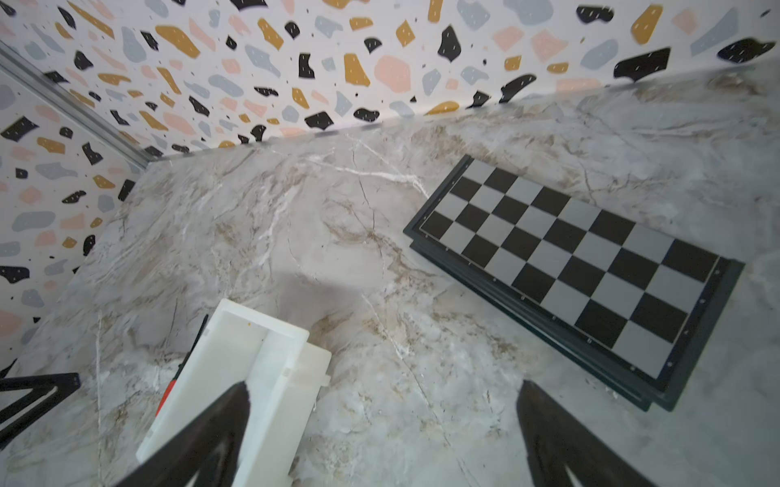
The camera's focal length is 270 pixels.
> How far must you still advance to be level with the black-and-grey chequered board seen at [570, 253], in m? Leave out the unit.
0.158
> Compute the distance between the fingertips and the bin seen at [237, 358]. Measure in m. Leave out the unit.
0.293
> What lateral correction lines the TCP up with the black-and-grey chequered board seen at [570, 253], in m? Leave out the unit. Use signs: + is right.
0.168
